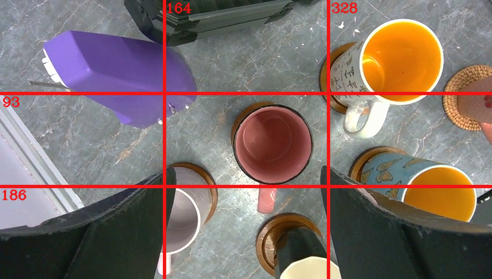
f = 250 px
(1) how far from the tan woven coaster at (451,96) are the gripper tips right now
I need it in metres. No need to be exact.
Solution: around 0.40 metres
